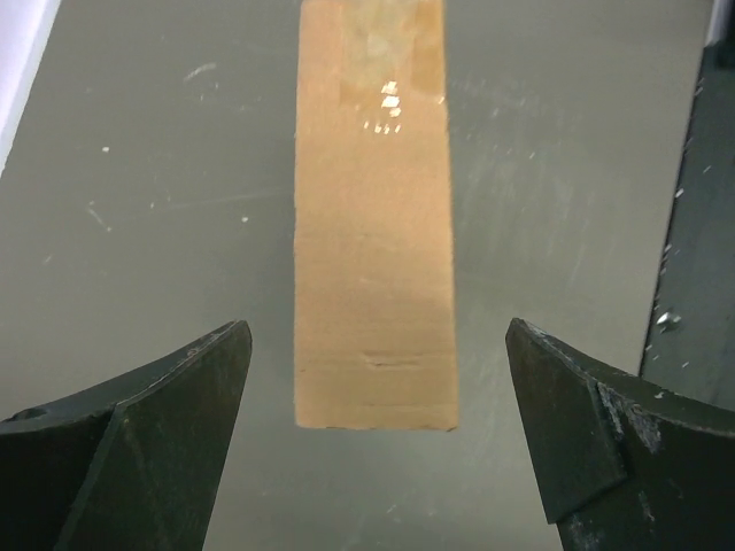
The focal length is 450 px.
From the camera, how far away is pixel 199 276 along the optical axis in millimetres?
465

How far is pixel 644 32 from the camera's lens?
439 millimetres

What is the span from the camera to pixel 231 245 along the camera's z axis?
0.465 metres

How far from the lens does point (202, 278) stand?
0.464m

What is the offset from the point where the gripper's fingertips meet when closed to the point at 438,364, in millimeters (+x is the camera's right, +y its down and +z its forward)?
(23, 14, 19)

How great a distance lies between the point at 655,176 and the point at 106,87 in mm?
592

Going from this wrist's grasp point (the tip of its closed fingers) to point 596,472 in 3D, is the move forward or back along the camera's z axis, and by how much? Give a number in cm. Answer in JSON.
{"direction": "back", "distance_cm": 6.0}

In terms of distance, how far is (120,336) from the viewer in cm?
46.8

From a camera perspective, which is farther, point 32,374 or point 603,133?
point 32,374

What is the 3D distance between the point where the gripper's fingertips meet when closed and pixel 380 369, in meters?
0.026

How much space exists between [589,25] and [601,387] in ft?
1.580

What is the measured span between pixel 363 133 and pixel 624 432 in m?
0.141

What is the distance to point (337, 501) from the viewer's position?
42.0cm

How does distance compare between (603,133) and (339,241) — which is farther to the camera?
(603,133)

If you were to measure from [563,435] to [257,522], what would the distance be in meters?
0.409

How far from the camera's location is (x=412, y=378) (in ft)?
0.553

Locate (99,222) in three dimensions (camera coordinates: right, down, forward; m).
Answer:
(-0.301, -0.059, 0.488)

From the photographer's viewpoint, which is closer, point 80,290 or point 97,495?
point 97,495

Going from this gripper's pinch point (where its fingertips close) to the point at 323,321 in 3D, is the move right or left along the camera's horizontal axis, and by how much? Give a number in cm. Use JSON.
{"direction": "left", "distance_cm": 2.0}

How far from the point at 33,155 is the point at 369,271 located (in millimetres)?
531

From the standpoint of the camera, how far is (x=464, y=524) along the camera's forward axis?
0.404m

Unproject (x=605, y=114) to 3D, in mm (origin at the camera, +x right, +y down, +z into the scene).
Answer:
(227, -158, 433)

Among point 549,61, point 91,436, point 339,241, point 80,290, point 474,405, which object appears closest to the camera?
point 91,436

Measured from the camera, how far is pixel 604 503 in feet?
0.285

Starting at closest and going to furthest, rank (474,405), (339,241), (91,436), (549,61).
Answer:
(91,436) → (339,241) → (474,405) → (549,61)

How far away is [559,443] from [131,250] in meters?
0.485

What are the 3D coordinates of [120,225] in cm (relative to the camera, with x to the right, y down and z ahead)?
(-27.5, -5.5, 48.4)
